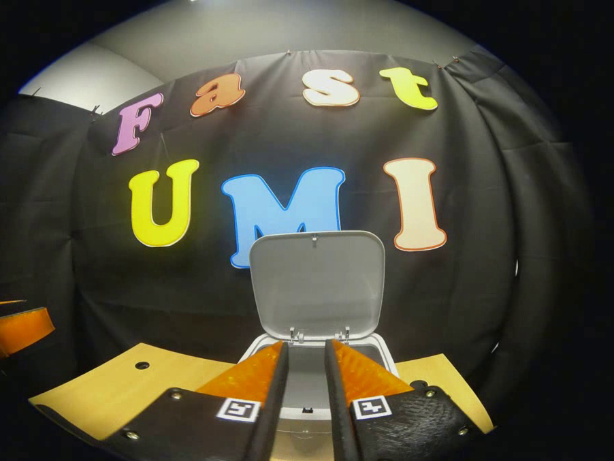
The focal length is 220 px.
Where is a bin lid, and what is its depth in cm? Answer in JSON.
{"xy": [316, 267], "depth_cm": 29.7}
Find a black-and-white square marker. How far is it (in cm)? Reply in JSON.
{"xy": [370, 407], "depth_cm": 5.2}
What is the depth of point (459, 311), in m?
0.565
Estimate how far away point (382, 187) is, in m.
0.552
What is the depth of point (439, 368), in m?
0.506
